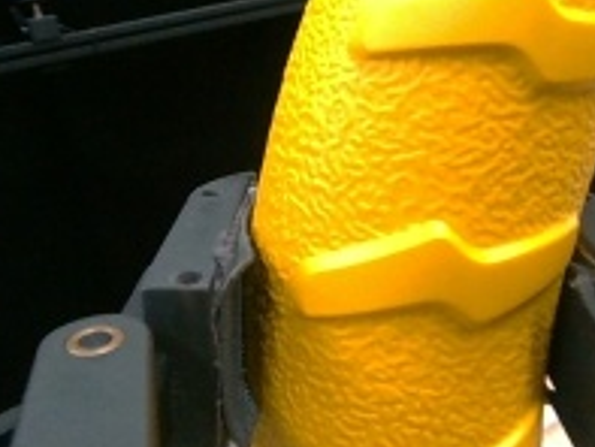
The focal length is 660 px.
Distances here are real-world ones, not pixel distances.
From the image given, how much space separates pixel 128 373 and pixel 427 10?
4.7 cm

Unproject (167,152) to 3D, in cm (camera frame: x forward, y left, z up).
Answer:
(123.1, 23.9, 13.3)

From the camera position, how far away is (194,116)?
123.4 cm

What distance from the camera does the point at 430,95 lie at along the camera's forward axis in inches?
2.67

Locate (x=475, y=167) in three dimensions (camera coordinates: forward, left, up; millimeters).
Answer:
(70, -19, 6)

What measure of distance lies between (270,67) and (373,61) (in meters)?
1.242

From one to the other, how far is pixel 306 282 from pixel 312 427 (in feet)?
0.065

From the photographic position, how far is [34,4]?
1.055 meters

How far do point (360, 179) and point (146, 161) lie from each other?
3.886 feet

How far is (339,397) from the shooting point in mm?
81

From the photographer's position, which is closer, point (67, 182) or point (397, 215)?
point (397, 215)

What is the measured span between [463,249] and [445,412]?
0.021 metres

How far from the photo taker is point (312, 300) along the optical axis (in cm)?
7.7

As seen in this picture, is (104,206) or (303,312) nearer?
(303,312)

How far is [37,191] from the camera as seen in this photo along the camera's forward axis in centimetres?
114.3

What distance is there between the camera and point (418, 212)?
0.072m

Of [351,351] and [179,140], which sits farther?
[179,140]

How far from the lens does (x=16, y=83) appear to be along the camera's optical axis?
42.24 inches

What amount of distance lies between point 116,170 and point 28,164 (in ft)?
0.479

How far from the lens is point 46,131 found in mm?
1118

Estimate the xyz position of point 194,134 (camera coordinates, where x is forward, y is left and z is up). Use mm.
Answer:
(1246, 191, 169)
